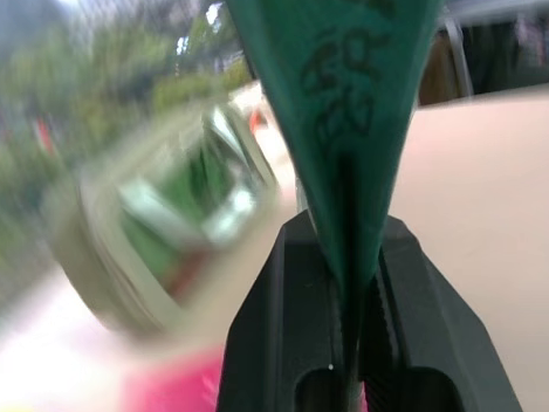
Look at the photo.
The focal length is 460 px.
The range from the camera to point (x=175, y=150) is 44 centimeters.
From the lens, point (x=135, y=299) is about 42 centimeters away.
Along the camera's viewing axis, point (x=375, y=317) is 7 centimeters out.
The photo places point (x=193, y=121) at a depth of 47 centimeters.
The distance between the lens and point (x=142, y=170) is 42 centimeters.
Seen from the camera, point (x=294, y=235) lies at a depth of 7 centimeters.
